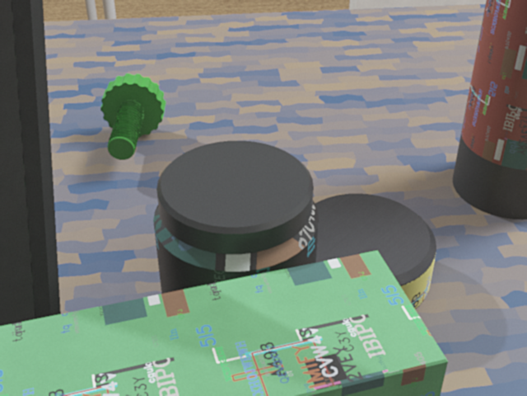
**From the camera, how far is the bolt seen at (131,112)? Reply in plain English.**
53.8 cm, roughly.

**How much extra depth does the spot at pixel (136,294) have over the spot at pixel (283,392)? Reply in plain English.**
Close to 18.1 cm.

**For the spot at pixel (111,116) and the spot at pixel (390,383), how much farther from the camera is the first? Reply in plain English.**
29.9 cm, approximately.

